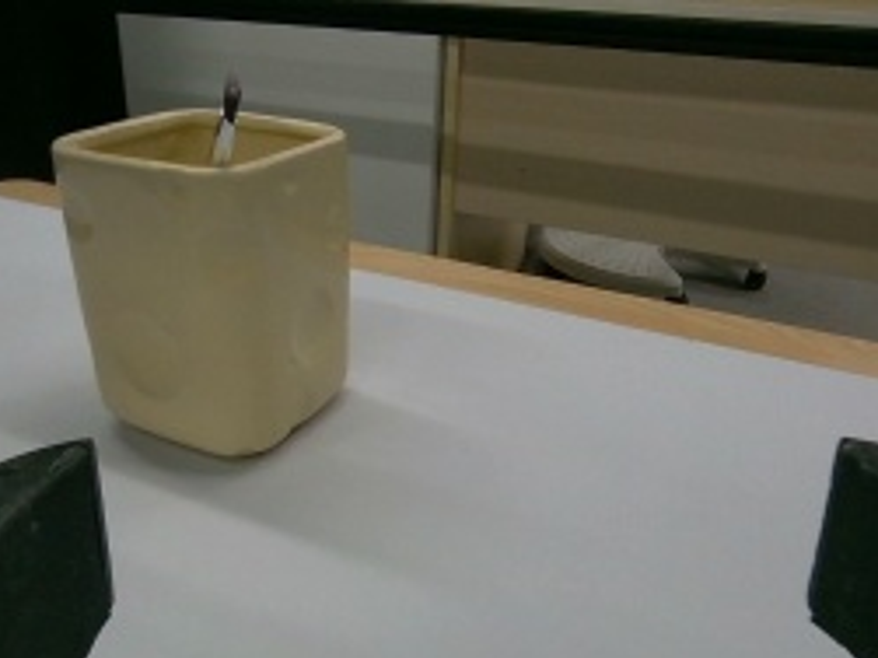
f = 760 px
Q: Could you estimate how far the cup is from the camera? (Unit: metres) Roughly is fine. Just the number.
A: 0.23
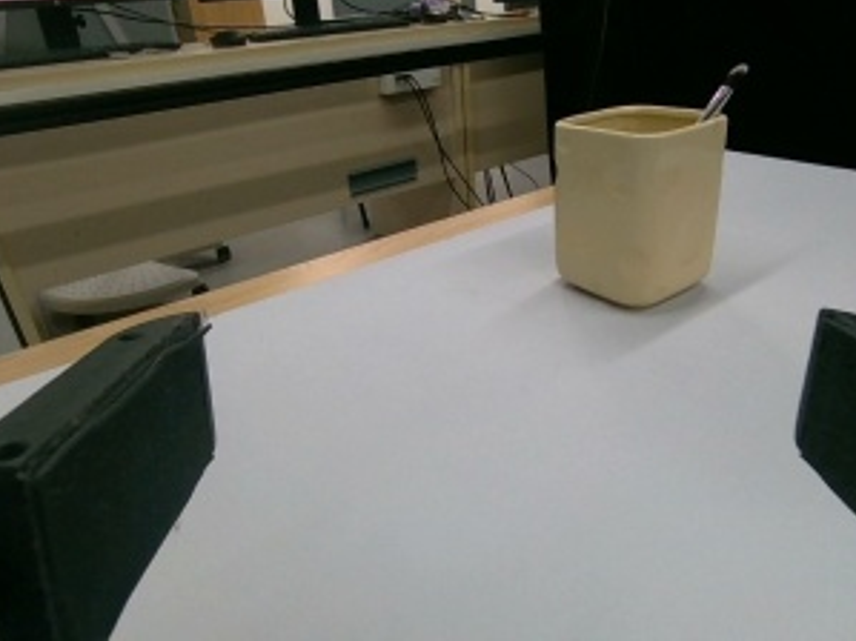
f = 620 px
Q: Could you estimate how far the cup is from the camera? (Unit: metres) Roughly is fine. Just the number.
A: 0.34
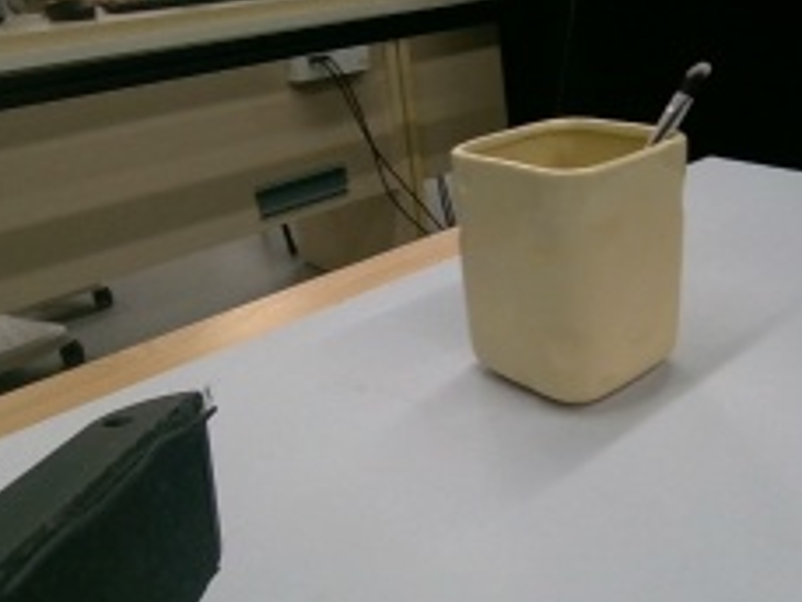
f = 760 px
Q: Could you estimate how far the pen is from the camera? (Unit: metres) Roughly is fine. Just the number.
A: 0.33
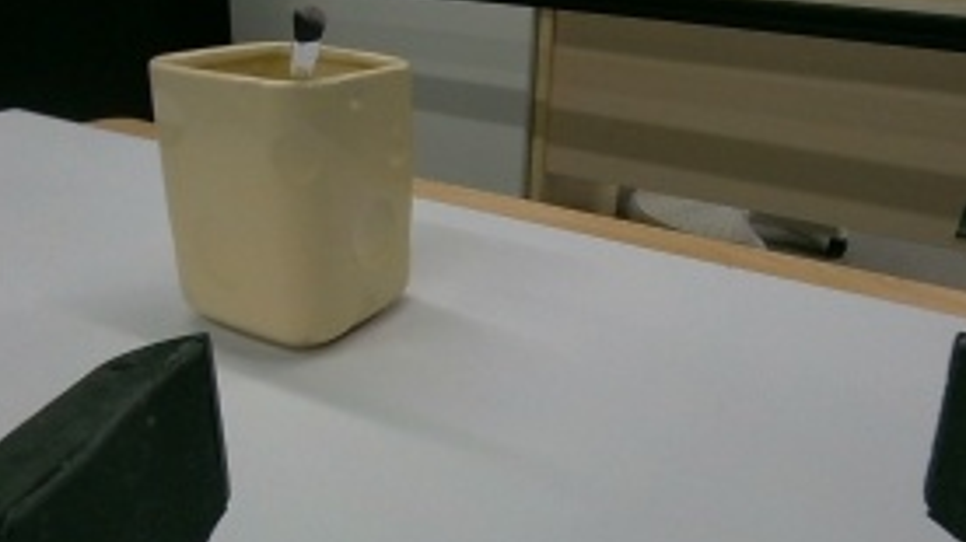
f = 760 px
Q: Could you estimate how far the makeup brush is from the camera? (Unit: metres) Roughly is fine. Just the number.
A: 0.25
